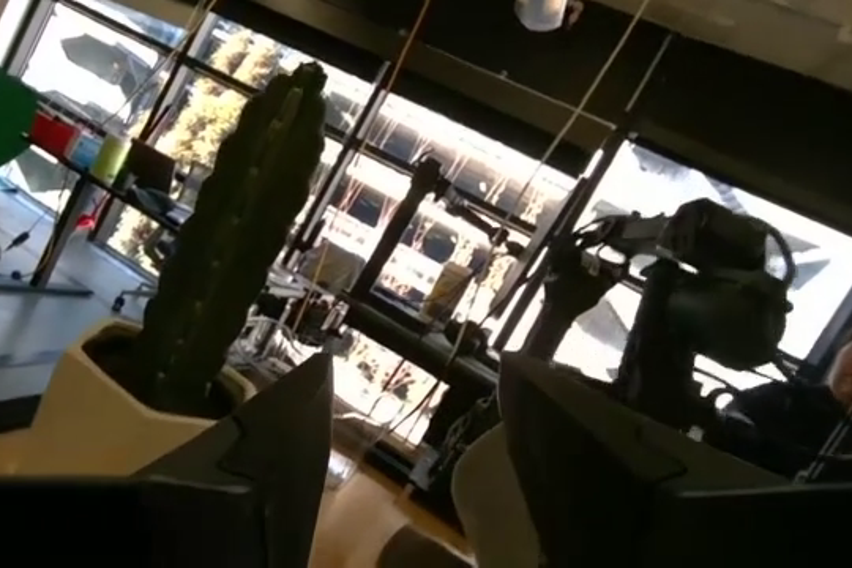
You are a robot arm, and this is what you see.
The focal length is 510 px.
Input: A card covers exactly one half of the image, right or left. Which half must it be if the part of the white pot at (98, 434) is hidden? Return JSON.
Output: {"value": "left"}
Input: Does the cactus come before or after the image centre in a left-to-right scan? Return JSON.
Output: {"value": "before"}
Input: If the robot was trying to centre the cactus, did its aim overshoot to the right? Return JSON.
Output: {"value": "yes"}
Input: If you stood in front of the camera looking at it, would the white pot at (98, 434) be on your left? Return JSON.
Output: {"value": "no"}
